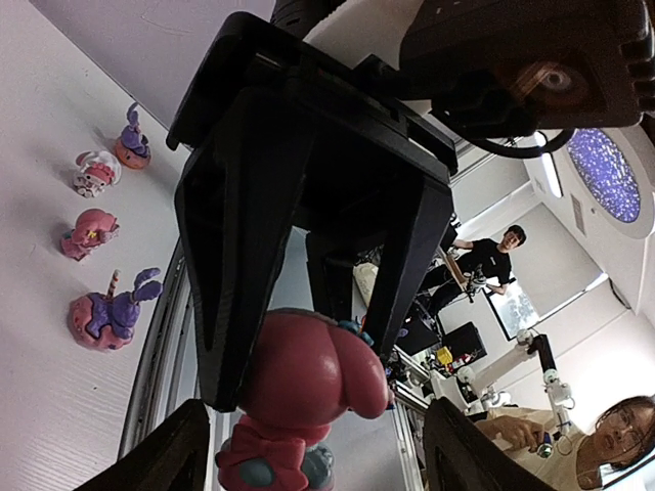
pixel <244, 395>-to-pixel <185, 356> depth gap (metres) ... 0.26
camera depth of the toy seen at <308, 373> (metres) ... 0.09
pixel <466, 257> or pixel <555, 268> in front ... pixel <466, 257>
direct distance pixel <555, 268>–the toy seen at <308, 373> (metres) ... 5.14
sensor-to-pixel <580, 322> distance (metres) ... 3.41
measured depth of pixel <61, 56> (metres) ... 0.41
